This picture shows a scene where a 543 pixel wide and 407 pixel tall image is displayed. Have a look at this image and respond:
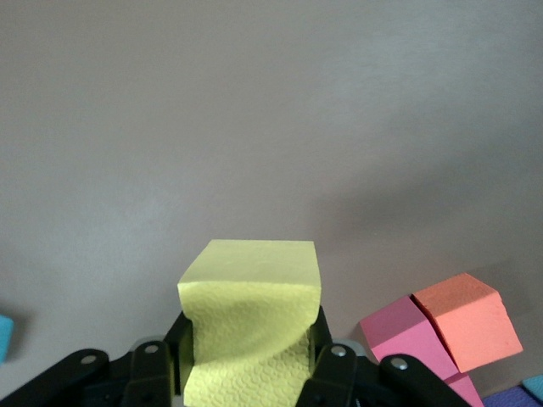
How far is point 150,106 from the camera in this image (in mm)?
348

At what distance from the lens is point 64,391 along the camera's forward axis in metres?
0.092

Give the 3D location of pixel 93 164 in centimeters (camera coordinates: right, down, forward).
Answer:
(-19.8, -4.6, 35.9)

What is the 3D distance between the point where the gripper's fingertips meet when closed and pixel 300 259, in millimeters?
43

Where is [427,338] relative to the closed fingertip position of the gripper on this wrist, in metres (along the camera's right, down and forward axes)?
(0.150, 0.058, 0.134)

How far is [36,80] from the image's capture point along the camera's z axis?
1.153 ft

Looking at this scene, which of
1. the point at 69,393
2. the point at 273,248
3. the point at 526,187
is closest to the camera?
the point at 69,393

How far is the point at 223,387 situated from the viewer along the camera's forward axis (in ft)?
0.485

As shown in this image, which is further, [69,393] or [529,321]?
[529,321]

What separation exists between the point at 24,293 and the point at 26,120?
0.199 m

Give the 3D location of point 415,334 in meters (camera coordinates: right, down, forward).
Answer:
(0.129, 0.117, 0.299)

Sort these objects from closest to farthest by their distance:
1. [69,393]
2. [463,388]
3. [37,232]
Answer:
[69,393] < [463,388] < [37,232]

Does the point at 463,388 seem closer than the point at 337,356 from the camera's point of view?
No

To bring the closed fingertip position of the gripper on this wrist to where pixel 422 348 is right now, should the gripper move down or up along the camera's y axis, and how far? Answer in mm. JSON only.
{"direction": "down", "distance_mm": 67}

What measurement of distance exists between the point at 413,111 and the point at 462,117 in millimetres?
50

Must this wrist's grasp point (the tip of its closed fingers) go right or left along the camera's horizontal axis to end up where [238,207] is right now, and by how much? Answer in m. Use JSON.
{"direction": "left", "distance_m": 0.028}

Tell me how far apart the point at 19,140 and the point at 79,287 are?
17.6 cm

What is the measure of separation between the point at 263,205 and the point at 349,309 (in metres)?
0.149

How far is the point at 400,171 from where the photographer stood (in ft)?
1.119

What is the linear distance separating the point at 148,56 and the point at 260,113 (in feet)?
0.435

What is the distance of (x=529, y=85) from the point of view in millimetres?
324

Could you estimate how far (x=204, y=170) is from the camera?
0.352m

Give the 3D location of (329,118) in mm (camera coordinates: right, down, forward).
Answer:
(57, -92, 339)

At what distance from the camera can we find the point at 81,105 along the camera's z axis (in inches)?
13.84

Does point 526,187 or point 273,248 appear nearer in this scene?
point 273,248

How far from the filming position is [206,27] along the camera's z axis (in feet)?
1.101

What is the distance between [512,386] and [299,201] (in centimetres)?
31.2
